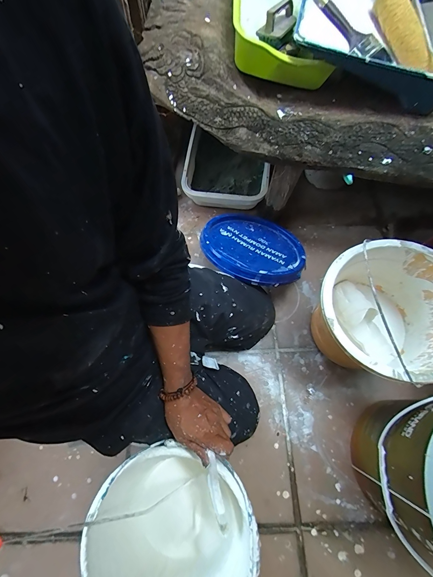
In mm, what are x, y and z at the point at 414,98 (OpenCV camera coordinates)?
(425, -406, 573)

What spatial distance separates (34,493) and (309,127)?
109.1 centimetres

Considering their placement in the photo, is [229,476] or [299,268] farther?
[299,268]

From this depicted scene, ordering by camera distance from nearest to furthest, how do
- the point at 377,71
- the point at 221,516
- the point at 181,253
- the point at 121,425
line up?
the point at 181,253
the point at 121,425
the point at 221,516
the point at 377,71

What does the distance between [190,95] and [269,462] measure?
0.890 meters

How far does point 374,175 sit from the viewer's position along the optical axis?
625 mm

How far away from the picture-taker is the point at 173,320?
417mm

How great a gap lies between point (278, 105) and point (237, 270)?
392mm

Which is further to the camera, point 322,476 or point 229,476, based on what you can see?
point 322,476

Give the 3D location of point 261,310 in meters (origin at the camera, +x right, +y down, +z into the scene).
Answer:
(0.112, 0.054, 0.668)

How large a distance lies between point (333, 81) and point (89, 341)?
2.380 feet

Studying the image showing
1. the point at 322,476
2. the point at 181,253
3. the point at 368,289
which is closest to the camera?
the point at 181,253

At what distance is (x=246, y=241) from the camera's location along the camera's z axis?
793 mm

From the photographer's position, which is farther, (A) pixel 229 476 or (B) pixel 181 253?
(A) pixel 229 476

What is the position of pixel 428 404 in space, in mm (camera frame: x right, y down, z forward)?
(389, 213, 491)

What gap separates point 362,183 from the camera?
825 mm

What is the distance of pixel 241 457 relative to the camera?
0.665m

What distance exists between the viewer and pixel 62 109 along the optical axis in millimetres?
176

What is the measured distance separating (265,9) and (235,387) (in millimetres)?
908

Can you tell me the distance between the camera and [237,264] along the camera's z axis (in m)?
0.677

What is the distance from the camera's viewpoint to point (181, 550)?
0.594 metres

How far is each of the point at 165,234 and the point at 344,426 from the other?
67.0 centimetres

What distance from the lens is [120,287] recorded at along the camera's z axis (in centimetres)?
35.6
